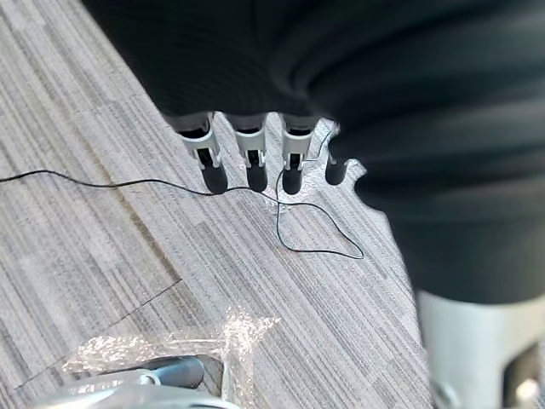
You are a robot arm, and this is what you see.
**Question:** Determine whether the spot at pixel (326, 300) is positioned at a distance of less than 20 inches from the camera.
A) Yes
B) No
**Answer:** B

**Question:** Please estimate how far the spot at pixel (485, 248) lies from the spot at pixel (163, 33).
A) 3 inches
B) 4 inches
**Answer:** B

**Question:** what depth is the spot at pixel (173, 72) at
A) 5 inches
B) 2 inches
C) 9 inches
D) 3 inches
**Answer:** D

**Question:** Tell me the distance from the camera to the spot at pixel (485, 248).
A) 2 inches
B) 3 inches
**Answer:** B

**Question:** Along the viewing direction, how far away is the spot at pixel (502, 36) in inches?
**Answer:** 2 inches

